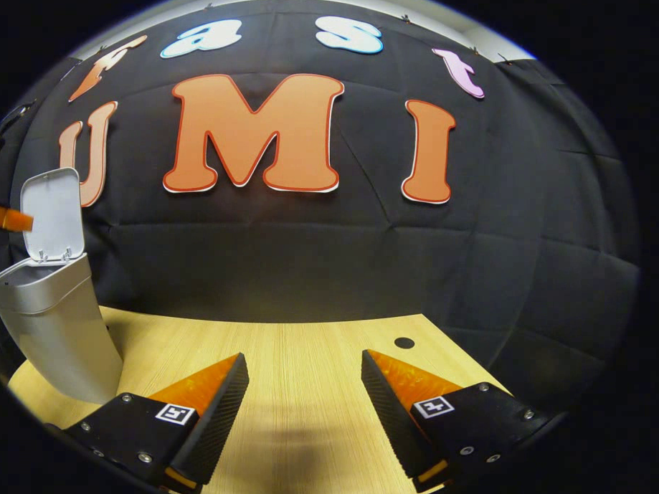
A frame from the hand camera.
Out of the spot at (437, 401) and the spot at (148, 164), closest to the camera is the spot at (437, 401).
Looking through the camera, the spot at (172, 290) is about 0.49 m away.
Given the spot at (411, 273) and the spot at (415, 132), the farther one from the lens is the spot at (411, 273).
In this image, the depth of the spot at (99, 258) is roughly 0.39 m.
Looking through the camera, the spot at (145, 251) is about 0.43 m away.
